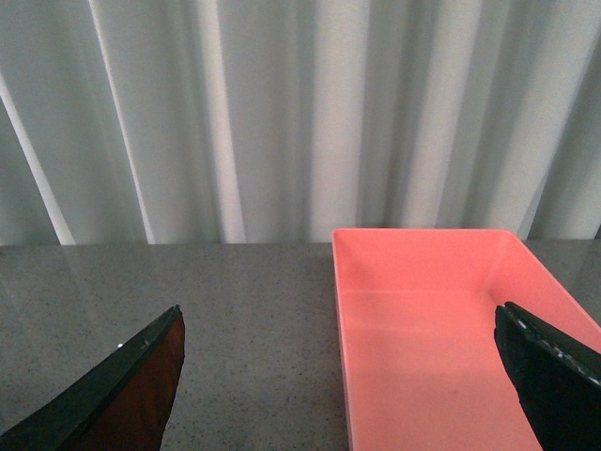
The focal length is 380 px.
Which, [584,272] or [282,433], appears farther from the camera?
[584,272]

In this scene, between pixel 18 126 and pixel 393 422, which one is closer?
pixel 393 422

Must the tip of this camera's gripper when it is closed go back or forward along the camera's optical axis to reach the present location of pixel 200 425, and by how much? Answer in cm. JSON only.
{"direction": "forward", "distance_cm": 27.4}

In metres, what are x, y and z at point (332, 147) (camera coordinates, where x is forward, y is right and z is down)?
(0.595, 0.051, -0.132)

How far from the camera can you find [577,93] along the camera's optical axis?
0.525m

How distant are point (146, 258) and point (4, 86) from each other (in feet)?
1.039

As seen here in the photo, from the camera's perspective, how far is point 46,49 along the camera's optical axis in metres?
0.528

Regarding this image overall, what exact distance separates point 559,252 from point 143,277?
69.6 cm

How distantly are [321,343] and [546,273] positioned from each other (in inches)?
10.75

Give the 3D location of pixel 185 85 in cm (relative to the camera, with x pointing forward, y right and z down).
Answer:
(57.7, -17.9, -22.3)

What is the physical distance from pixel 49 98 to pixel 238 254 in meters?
0.372

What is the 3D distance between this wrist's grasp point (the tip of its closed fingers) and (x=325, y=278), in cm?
48.5

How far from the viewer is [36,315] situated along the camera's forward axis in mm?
515

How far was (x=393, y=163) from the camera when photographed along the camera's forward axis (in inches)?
24.90

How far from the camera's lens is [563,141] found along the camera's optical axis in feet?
1.925

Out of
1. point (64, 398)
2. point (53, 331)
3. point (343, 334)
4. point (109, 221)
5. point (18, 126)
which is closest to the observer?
point (64, 398)

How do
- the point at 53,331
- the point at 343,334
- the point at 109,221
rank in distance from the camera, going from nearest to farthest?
the point at 343,334 → the point at 53,331 → the point at 109,221

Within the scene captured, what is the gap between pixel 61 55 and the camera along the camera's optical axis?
54.1 cm

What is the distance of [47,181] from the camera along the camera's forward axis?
61.0cm

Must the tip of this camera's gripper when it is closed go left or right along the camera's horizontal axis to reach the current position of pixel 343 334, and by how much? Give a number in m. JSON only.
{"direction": "right", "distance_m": 0.031}

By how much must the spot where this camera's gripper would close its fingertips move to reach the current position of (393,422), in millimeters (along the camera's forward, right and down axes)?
(273, 86, 171)

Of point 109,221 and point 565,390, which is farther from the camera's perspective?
point 109,221

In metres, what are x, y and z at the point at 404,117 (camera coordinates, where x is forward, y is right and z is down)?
(0.585, 0.162, -0.176)

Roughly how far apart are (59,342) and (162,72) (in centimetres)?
39.8

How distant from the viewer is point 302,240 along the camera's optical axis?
2.339 ft

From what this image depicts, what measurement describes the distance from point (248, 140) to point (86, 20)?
0.268 m

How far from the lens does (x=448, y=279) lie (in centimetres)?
54.3
